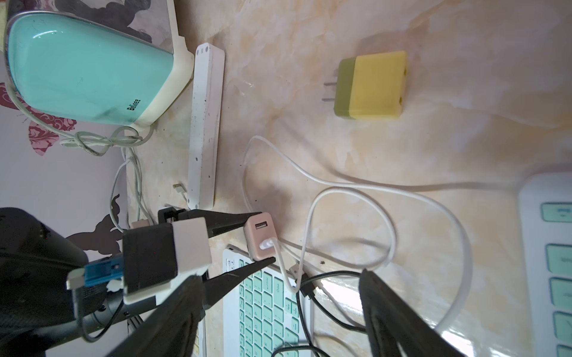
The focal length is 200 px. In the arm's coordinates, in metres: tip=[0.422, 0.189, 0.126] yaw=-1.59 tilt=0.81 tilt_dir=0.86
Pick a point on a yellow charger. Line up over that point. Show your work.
Yellow charger: pixel (370, 87)
Going straight down, the gripper lands at: (358, 233)
Gap right in the picture ≈ 0.019 m
Gap up in the picture ≈ 0.110 m
Picture right, in the arm's axes = (cos(yaw), sin(yaw)) = (cos(-1.59), sin(-1.59)) = (-0.019, -1.000)
Picture up, in the arm's axes = (-sin(yaw), cos(yaw)) = (1.000, -0.019)
Move = gap right × picture right + gap up × picture up = 0.019 × (-0.019, -1.000) + 0.110 × (1.000, -0.019) = (0.110, -0.021) m
New position = tip + move = (0.422, 0.189) + (0.110, -0.021) = (0.532, 0.168) m
Distance to move = √(0.110² + (-0.021)²) = 0.112 m
Lined up before the move (within 0.02 m)? 0.112 ≥ 0.02, so no
